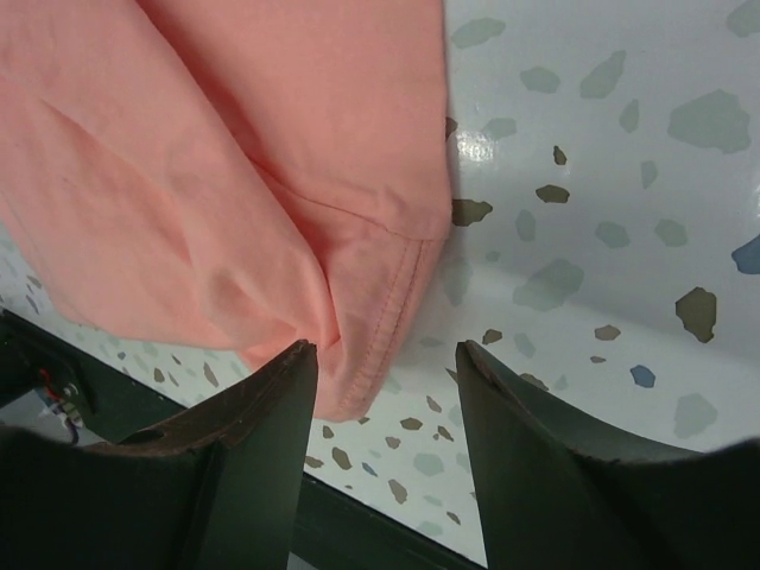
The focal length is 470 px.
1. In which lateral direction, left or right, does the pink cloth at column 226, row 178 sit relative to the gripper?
left
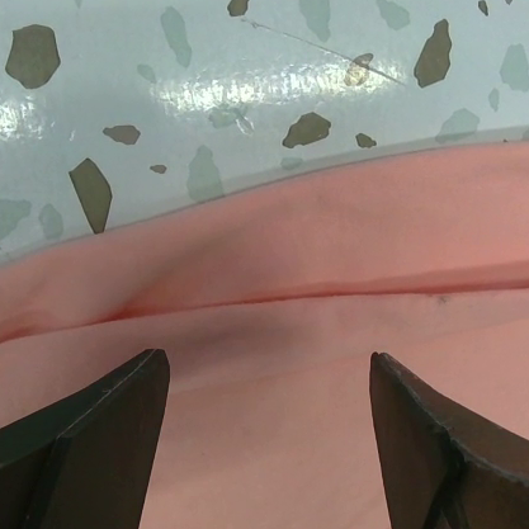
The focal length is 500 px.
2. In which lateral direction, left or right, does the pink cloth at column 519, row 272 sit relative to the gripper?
right
